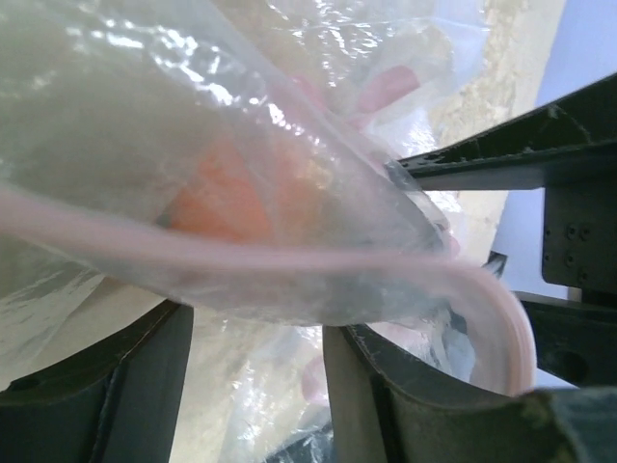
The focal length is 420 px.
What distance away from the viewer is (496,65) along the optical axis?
0.363 metres

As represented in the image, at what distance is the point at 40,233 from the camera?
105 millimetres

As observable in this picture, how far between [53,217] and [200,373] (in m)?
0.121

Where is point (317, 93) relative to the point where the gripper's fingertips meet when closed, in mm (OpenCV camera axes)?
(23, -90, 49)

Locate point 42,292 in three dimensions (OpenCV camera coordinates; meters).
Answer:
(-0.084, 0.019, 0.124)

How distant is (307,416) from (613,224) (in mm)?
245

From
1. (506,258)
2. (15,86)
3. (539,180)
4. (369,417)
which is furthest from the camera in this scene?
(506,258)

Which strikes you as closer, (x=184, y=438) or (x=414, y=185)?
(x=414, y=185)

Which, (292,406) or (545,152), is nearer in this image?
(545,152)

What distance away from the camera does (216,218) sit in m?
0.120

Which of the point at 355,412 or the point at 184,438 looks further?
the point at 184,438

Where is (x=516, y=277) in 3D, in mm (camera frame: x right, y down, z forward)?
(304, 67, 634)

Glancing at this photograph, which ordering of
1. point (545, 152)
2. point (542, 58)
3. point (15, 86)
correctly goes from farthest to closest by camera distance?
point (542, 58) > point (545, 152) > point (15, 86)

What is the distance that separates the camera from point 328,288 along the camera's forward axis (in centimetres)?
12.1

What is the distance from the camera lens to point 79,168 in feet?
0.373

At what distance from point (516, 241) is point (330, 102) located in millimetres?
507

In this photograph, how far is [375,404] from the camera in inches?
2.75

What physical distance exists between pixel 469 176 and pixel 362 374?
0.086m

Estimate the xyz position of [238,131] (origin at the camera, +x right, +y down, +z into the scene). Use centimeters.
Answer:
(-2.2, -3.1, 12.7)

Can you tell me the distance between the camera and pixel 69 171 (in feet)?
0.370

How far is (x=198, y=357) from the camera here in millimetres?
196

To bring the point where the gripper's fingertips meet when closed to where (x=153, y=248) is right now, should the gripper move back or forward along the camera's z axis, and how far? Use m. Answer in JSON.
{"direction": "back", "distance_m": 0.038}

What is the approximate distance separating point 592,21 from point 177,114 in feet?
1.824

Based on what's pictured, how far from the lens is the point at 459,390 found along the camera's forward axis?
0.233 feet

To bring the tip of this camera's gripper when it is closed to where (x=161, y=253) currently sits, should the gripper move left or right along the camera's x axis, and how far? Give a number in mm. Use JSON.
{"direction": "left", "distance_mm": 21}

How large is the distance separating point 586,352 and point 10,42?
16.4cm

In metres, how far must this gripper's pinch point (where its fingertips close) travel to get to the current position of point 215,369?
0.082
